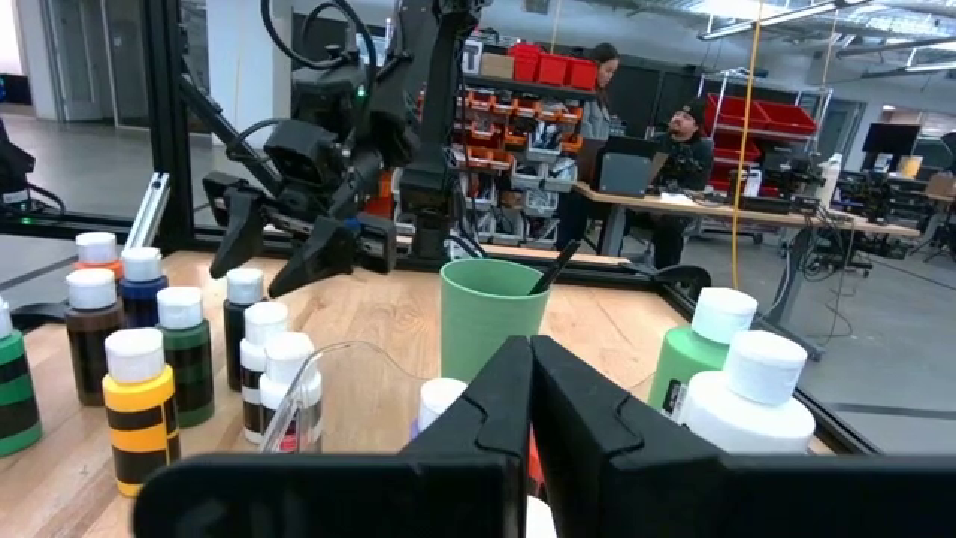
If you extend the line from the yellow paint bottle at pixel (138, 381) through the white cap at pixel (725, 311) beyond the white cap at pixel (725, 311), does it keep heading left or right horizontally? Right.
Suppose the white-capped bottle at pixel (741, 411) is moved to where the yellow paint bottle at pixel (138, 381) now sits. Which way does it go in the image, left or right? Left.
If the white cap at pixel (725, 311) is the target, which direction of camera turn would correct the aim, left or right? Right.
